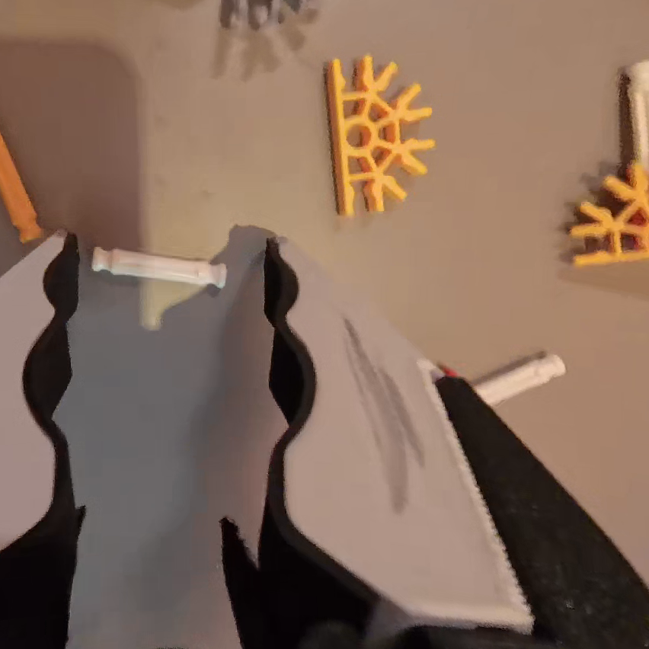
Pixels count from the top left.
Operator: Let me know the depth of the short white rod at <158, 263>. I need it in millimetres.
Robot: 146 millimetres.
Operator: Work out how far point <38, 239> is from the camera's viewpoint. I need it in millimetres.
Robot: 140 millimetres.
Operator: what's the real distance point <38, 239> to the short white rod at <158, 263>
I need it in millimetres.
Robot: 31 millimetres.
Operator: farther from camera: point <55, 583> than point <384, 44>?
Robot: No.
Operator: Along the viewing direction, how far away is point <639, 101> (millimetres)?
Robot: 175 millimetres.
Operator: Depth reading at point <435, 510> (millimetres)?
Robot: 79 millimetres.
